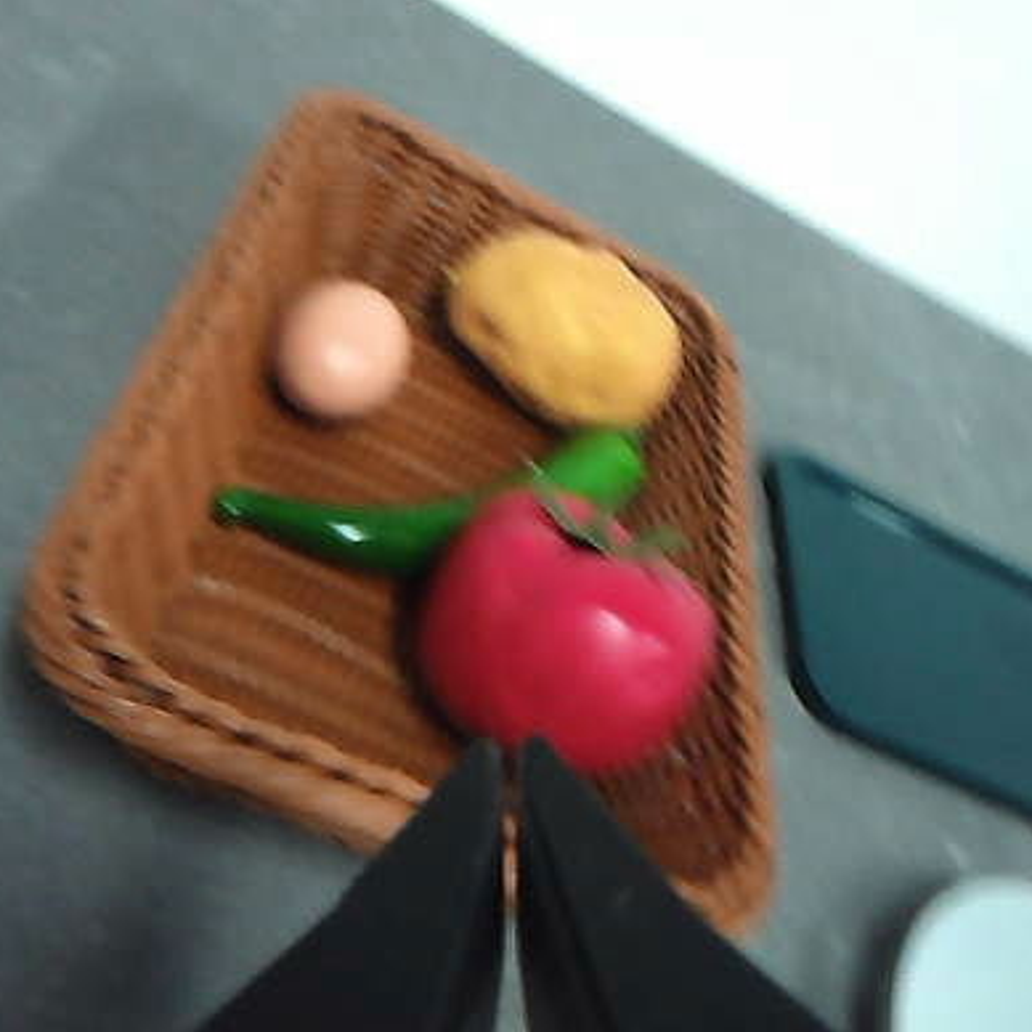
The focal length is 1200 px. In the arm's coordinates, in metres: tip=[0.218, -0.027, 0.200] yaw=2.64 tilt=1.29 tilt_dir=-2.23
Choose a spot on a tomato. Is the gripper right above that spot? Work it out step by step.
Tomato: at (561, 638)
Spot straight below the gripper: below the image
Gap right in the image ≈ 0.068 m
Gap up in the image ≈ 0.133 m
Image right, in the arm's axes = (cos(yaw), sin(yaw)) = (cos(2.64), sin(2.64)) = (-0.877, 0.481)
Image up, in the arm's axes = (-sin(yaw), cos(yaw)) = (-0.481, -0.877)
Move = gap right · image right + gap up · image up = 0.068 · (-0.877, 0.481) + 0.133 · (-0.481, -0.877) = (-0.124, -0.084) m
Target = tip + move = (0.218, -0.027) + (-0.124, -0.084) = (0.094, -0.111) m
Length of the move = √((-0.124)² + (-0.084)²) = 0.150 m
Lined up (within 0.02 m)? 0.150 ≥ 0.02, so no
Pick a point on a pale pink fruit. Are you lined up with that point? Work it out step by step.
Pale pink fruit: at (343, 343)
Spot straight below the gripper: below the image
Gap right in the image ≈ 0.003 m
Gap up in the image ≈ 0.244 m
Image right, in the arm's axes = (cos(yaw), sin(yaw)) = (cos(2.64), sin(2.64)) = (-0.877, 0.481)
Image up, in the arm's axes = (-sin(yaw), cos(yaw)) = (-0.481, -0.877)
Move = gap right · image right + gap up · image up = 0.003 · (-0.877, 0.481) + 0.244 · (-0.481, -0.877) = (-0.120, -0.213) m
Target = tip + move = (0.218, -0.027) + (-0.120, -0.213) = (0.098, -0.240) m
Length of the move = √((-0.120)² + (-0.213)²) = 0.244 m
Lined up (within 0.02 m)? 0.244 ≥ 0.02, so no
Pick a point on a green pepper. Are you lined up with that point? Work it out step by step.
Green pepper: at (415, 513)
Spot straight below the gripper: below the image
Gap right in the image ≈ 0.040 m
Gap up in the image ≈ 0.203 m
Image right, in the arm's axes = (cos(yaw), sin(yaw)) = (cos(2.64), sin(2.64)) = (-0.877, 0.481)
Image up, in the arm's axes = (-sin(yaw), cos(yaw)) = (-0.481, -0.877)
Move = gap right · image right + gap up · image up = 0.040 · (-0.877, 0.481) + 0.203 · (-0.481, -0.877) = (-0.133, -0.159) m
Target = tip + move = (0.218, -0.027) + (-0.133, -0.159) = (0.085, -0.186) m
Length of the move = √((-0.133)² + (-0.159)²) = 0.207 m
Lined up (within 0.02 m)? 0.207 ≥ 0.02, so no
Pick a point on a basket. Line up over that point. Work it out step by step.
Basket: at (202, 616)
Spot straight below the gripper: below the image
Gap right in the image ≈ -0.009 m
Gap up in the image ≈ 0.158 m
Image right, in the arm's axes = (cos(yaw), sin(yaw)) = (cos(2.64), sin(2.64)) = (-0.877, 0.481)
Image up, in the arm's axes = (-sin(yaw), cos(yaw)) = (-0.481, -0.877)
Move = gap right · image right + gap up · image up = -0.009 · (-0.877, 0.481) + 0.158 · (-0.481, -0.877) = (-0.068, -0.143) m
Target = tip + move = (0.218, -0.027) + (-0.068, -0.143) = (0.150, -0.170) m
Length of the move = √((-0.068)² + (-0.143)²) = 0.158 m
Already lined up (within 0.02 m)? 0.158 ≥ 0.02, so no
